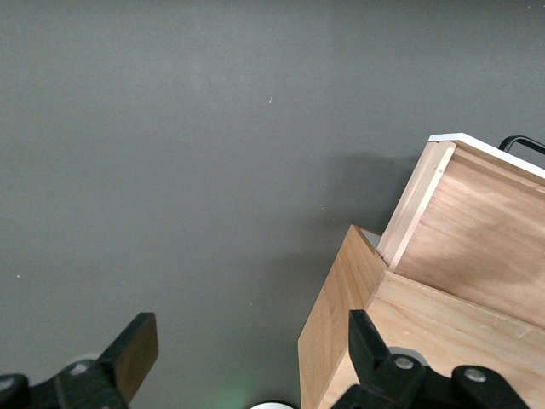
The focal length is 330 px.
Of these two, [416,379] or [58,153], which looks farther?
[58,153]

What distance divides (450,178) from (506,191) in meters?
0.08

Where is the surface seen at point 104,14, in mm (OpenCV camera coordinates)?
(-275, -312, 526)

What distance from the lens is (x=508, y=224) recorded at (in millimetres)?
469

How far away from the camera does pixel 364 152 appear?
562 mm

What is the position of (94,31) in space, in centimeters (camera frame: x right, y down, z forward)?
(-29.4, -28.7, 53.3)

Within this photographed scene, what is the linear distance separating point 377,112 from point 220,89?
0.867ft

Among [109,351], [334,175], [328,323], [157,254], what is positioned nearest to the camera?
[109,351]

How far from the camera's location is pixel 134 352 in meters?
0.13

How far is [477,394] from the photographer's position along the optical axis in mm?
89

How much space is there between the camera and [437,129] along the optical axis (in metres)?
0.55

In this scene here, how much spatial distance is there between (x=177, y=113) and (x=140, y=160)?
0.11 meters

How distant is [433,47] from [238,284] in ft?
1.72

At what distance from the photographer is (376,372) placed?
106 mm

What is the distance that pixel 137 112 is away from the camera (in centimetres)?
56.0

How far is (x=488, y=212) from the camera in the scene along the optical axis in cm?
46.7

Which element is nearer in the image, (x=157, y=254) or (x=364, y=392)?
(x=364, y=392)
